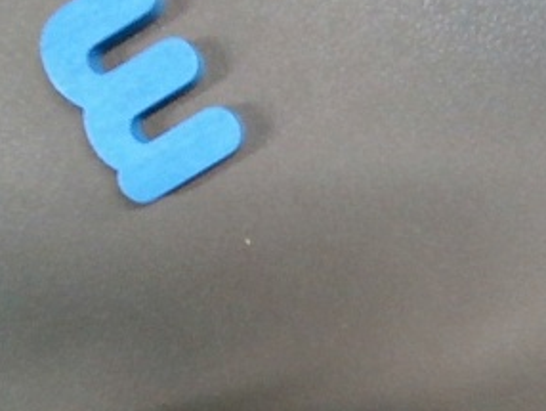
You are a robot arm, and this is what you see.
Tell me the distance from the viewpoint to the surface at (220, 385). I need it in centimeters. around 14.5 centimeters
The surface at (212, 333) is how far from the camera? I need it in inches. around 5.7 inches
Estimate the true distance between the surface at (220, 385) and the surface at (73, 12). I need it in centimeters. around 7.3 centimeters
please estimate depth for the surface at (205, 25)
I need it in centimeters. around 13.6 centimeters
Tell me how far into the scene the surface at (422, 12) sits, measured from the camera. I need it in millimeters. around 132 millimeters
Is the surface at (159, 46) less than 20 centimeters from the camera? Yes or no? yes
